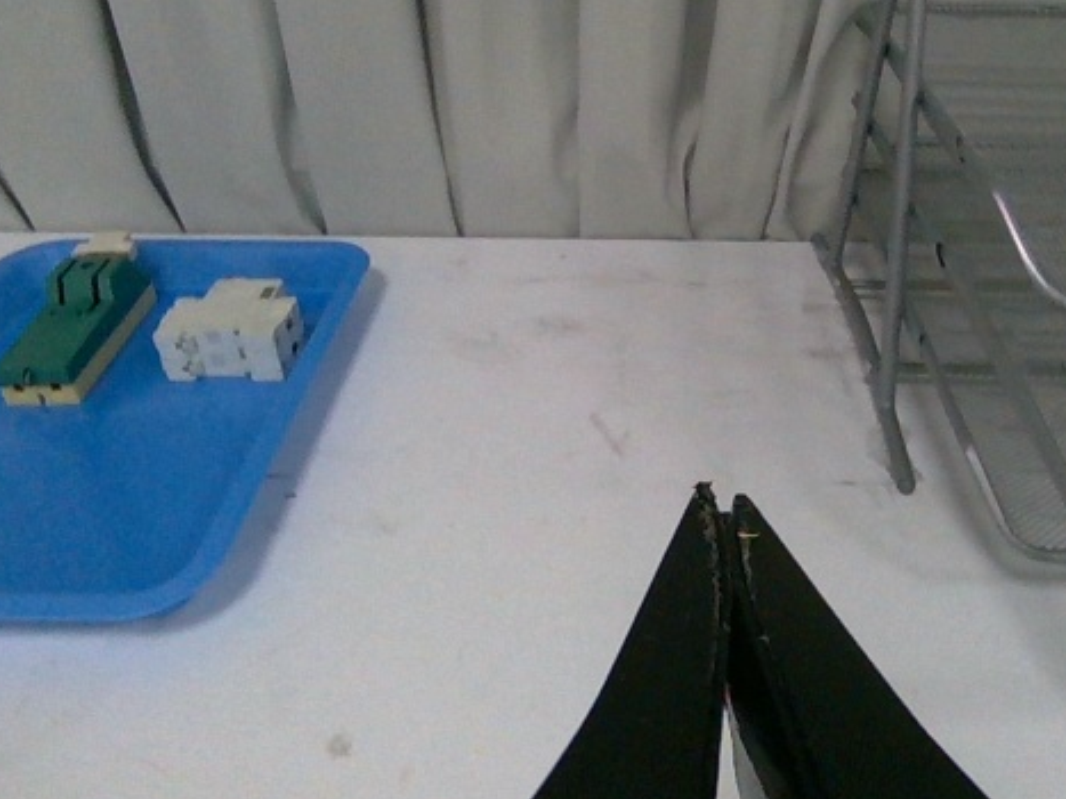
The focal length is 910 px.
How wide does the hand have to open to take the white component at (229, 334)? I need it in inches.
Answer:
3.2 inches, roughly.
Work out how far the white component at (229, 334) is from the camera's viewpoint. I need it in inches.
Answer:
It's about 21.1 inches away.
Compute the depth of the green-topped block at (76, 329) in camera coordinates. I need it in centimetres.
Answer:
Roughly 54.9 centimetres from the viewpoint.
